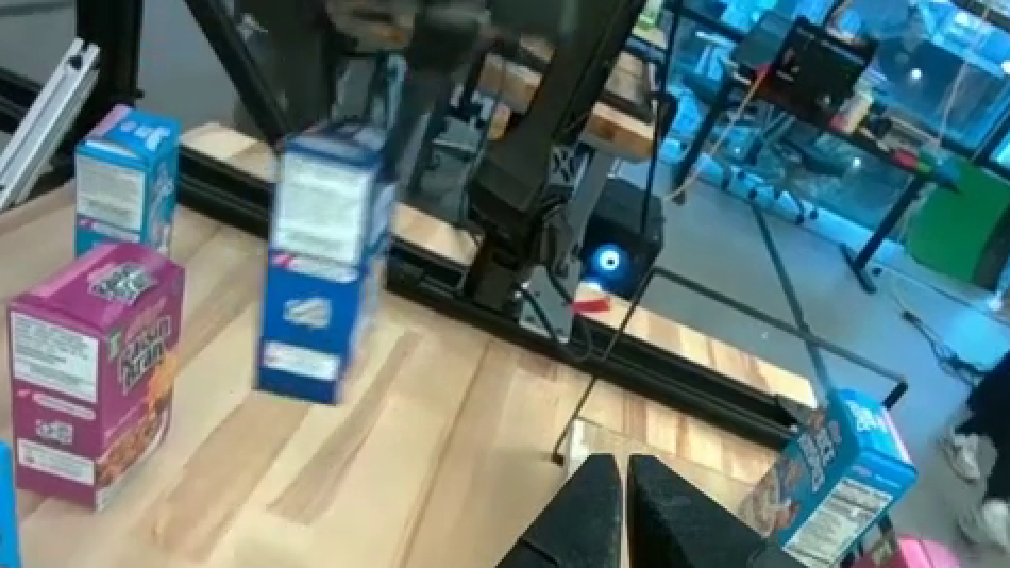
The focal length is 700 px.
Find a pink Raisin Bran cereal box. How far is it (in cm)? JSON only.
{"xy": [94, 324], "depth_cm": 30.6}
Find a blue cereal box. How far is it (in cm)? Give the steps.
Location: (132, 143)
Edge pixels: (77, 179), (175, 179)
Size in pixels = 175 - 77 = 98 px
Physical size ≈ 6.0 cm
Depth = focal length * physical size / size in pixels = 700 * 6.0 / 98 = 42.9 cm
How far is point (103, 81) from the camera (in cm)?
56.5
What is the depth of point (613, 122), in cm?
152.5
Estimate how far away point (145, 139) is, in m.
0.443
